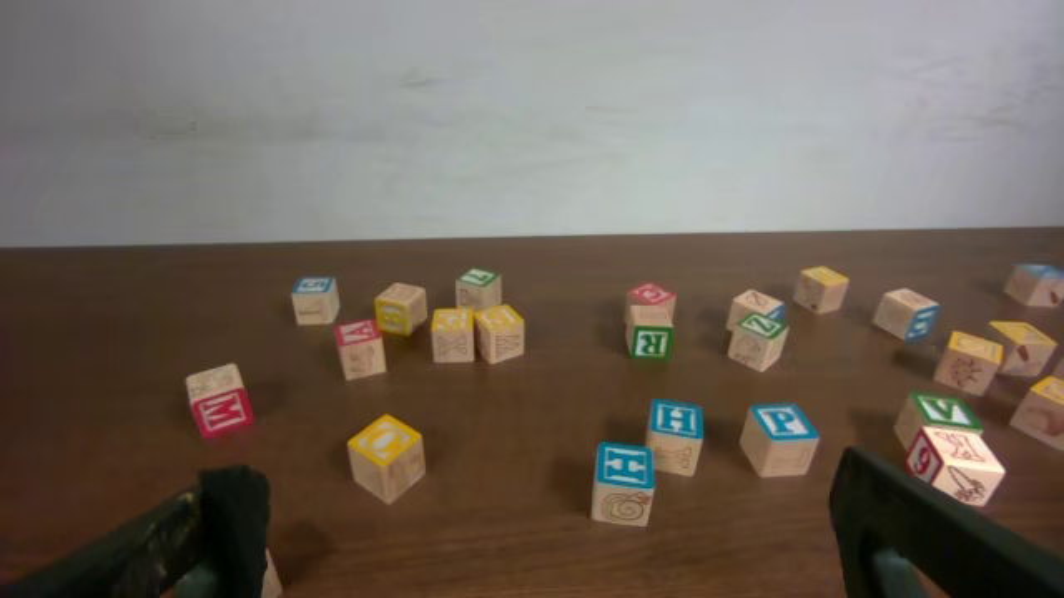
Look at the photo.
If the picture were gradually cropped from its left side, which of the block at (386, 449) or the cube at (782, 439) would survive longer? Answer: the cube
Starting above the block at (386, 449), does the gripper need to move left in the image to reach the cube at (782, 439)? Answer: no
